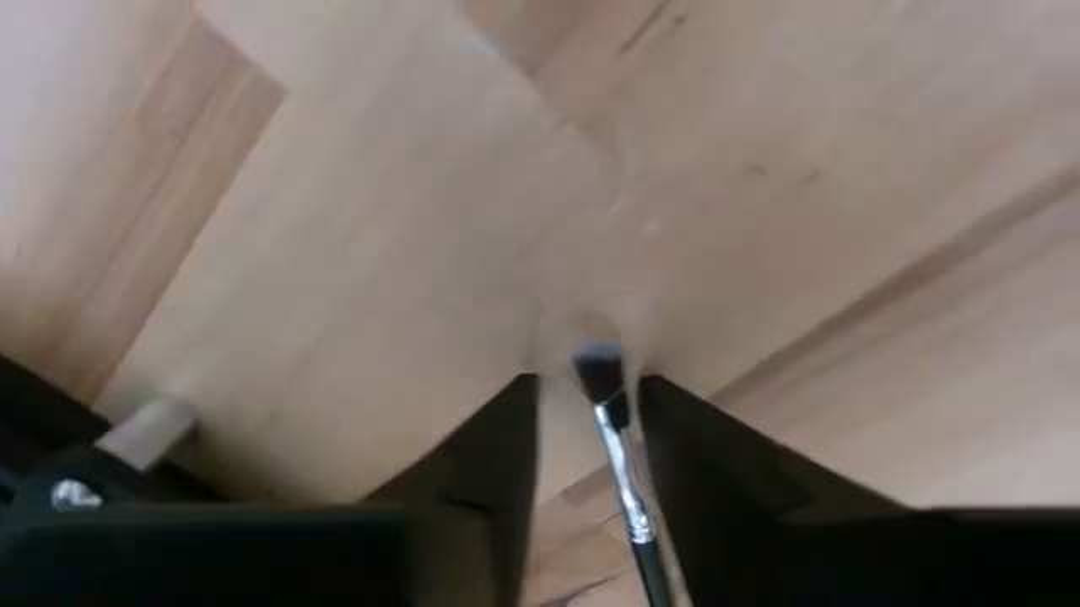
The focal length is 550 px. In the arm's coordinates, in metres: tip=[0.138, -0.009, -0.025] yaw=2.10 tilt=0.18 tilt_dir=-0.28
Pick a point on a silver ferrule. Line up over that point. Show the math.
Silver ferrule: pixel (611, 442)
Where the gripper would land: (595, 403)
Error right in the image ≈ 0.004 m
Error up in the image ≈ -0.007 m
Image right, in the arm's axes = (cos(yaw), sin(yaw)) = (cos(2.10), sin(2.10)) = (-0.505, 0.863)
Image up, in the arm's axes = (-sin(yaw), cos(yaw)) = (-0.863, -0.505)
Move = error right * image right + error up * image up = 0.004 * (-0.505, 0.863) + (-0.007) * (-0.863, -0.505) = (0.004, 0.007) m
Goal = tip + move = (0.138, -0.009) + (0.004, 0.007) = (0.142, -0.002) m
Distance to move = sqrt(0.004^2 + 0.007^2) = 0.008 m
Lined up before the move (within 0.02 m)? 0.008 < 0.02, so yes
